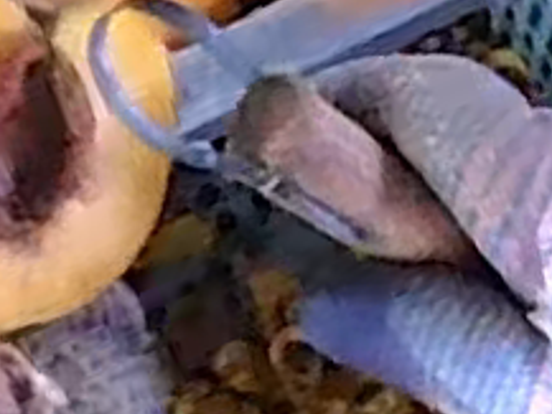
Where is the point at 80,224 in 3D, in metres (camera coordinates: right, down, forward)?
(-0.036, 0.003, 0.278)

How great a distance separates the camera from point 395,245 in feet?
0.905

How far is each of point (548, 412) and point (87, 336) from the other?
90 millimetres

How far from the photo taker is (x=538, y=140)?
266 mm

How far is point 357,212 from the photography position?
27.1cm

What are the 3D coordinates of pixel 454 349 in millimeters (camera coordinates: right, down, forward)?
(32, 26, 268)

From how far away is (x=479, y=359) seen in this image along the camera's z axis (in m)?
0.266

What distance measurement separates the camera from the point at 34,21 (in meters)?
0.263

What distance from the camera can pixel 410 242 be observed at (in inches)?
10.87

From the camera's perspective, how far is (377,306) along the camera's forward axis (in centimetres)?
27.7

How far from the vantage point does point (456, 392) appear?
26.8 centimetres

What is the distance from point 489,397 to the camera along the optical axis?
0.868ft

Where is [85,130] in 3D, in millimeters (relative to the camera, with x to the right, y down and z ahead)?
(-35, -14, 274)
